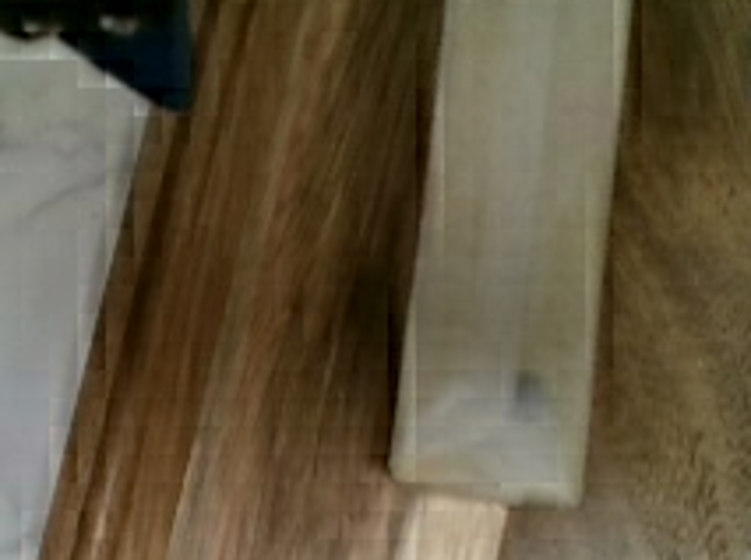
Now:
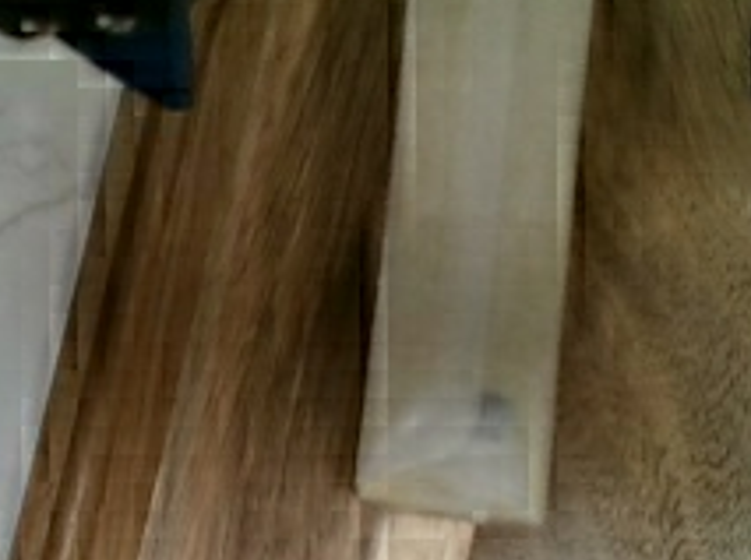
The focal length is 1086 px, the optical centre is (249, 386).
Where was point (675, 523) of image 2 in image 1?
[710, 508]
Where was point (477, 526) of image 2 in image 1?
[511, 509]
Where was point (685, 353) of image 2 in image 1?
[722, 338]
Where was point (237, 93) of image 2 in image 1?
[274, 76]
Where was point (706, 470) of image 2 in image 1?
[743, 455]
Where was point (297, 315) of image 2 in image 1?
[332, 297]
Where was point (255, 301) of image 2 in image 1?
[290, 283]
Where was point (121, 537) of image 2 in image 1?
[154, 516]
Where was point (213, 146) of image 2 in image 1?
[249, 128]
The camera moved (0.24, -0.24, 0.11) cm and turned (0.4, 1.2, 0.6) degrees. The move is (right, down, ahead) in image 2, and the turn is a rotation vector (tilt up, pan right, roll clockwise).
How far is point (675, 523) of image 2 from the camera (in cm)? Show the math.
In image 1: (710, 508)
Lens distortion: small
Corrected for the turn = (710, 508) rotated by (-0.4, -1.2, -0.6) degrees = (685, 510)
Shift in y = 510 − 523 = -13 px
Pixels from centre = 510 − 386 = 124 px
Depth = (focal length × move down − pixels from centre × move ahead) / shift = (1086 × (-0.24) − 124 × 0.11) / (-13) = (-260.64 − 13.64) / (-13) = -274.28 / (-13) = 21.1 cm
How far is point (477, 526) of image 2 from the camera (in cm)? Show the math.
In image 1: (511, 509)
Lens distortion: small
Corrected for the turn = (511, 509) rotated by (-0.4, -1.2, -0.6) degrees = (489, 513)
Shift in y = 513 − 526 = -13 px
Pixels from centre = 513 − 386 = 127 px
Depth = (focal length × move down − pixels from centre × move ahead) / shift = (1086 × (-0.24) − 127 × 0.11) / (-13) = (-260.64 − 13.97) / (-13) = -274.61 / (-13) = 21.1 cm
